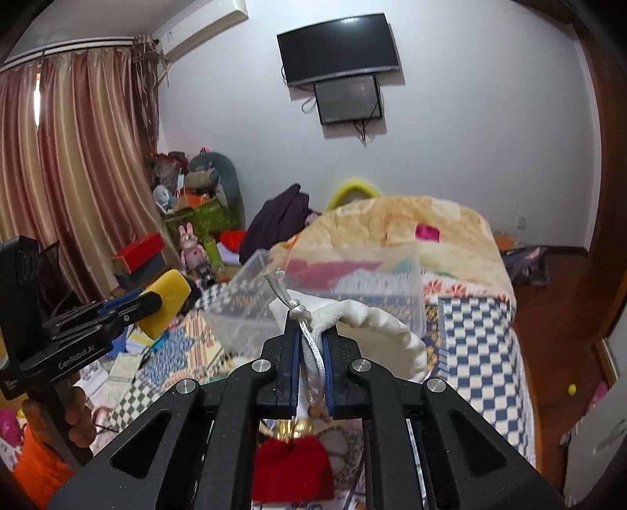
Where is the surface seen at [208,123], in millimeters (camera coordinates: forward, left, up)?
(1656, 804, 1131)

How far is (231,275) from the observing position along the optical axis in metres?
1.10

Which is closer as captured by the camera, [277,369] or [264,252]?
[277,369]

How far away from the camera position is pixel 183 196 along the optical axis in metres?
1.52

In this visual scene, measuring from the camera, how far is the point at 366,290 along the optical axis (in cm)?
37.4

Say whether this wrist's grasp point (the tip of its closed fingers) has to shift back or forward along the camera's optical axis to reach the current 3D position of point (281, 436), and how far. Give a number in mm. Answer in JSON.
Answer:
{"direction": "forward", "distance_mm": 46}

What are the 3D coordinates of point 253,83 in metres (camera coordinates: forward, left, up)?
(1.397, 0.383, 1.293)

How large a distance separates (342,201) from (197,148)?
4.371 ft

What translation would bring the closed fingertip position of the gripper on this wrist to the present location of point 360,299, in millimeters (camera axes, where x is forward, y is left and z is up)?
(232, -82, -23)

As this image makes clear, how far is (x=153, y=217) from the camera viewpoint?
5.275 ft

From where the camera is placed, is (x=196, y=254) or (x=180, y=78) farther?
(x=180, y=78)

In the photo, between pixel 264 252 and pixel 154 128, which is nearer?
pixel 264 252

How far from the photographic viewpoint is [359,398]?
2.64 inches

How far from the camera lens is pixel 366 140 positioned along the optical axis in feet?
4.61

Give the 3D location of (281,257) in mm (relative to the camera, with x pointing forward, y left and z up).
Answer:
(399, 40, 5)

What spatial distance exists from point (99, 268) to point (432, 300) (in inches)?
74.31

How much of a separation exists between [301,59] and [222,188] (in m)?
1.11

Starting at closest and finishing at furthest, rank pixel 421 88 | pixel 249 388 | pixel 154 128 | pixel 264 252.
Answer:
pixel 249 388, pixel 264 252, pixel 421 88, pixel 154 128

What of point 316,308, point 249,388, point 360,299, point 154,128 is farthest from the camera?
point 154,128

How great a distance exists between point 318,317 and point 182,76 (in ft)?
7.91

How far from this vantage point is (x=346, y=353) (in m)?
0.09

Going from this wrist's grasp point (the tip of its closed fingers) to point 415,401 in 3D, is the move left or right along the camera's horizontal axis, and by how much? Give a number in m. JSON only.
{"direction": "right", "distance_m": 0.034}

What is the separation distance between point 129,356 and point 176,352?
1.844 feet

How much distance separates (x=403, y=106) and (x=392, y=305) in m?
1.43

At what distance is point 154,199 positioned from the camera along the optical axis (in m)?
1.66

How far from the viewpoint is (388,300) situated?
0.34 m

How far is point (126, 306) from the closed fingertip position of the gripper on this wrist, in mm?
150
